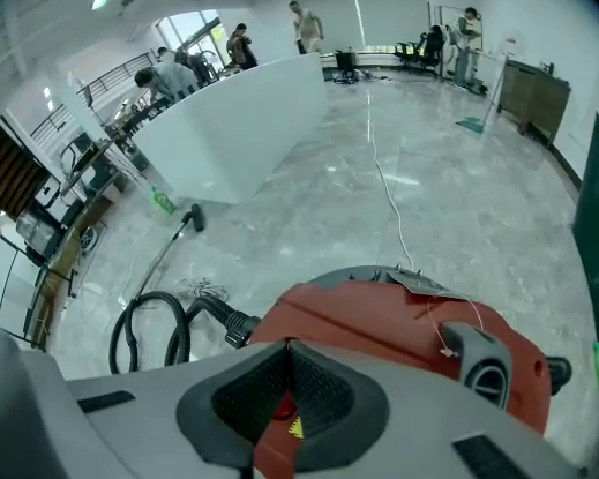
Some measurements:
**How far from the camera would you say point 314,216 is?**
77.8 cm

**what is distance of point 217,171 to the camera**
77.7 cm

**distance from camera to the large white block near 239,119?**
74.7 cm

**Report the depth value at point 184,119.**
55.6 cm

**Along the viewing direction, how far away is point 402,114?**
130.9 cm

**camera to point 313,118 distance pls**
133.5 cm

